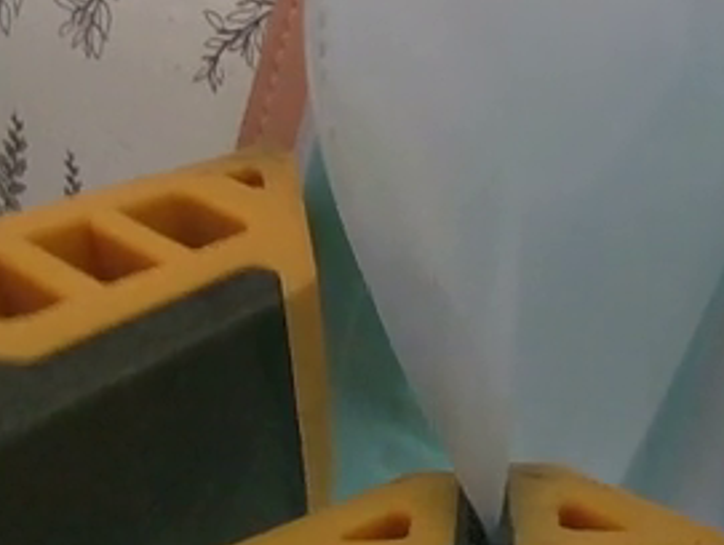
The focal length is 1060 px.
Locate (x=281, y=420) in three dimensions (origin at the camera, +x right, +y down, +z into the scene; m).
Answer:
(-0.007, 0.014, 0.102)

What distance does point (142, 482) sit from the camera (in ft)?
0.284

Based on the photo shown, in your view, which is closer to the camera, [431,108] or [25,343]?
[25,343]

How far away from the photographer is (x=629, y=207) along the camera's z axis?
116 millimetres

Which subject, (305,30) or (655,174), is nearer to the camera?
(655,174)

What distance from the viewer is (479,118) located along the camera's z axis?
123mm

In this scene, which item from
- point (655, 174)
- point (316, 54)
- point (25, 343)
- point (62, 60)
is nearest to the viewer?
point (25, 343)

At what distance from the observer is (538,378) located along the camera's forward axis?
0.405ft

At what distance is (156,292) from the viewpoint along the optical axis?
92 mm

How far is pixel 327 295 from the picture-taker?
0.446 feet

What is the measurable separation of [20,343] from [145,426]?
11mm

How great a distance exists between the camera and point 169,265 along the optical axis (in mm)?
96

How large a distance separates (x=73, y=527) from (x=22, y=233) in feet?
0.091

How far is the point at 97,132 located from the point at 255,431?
0.078m

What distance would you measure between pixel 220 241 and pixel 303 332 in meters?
0.012

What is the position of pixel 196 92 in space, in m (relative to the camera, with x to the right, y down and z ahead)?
(-0.023, -0.026, 0.152)

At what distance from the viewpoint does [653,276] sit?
0.116 metres

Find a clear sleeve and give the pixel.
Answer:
(530, 169)
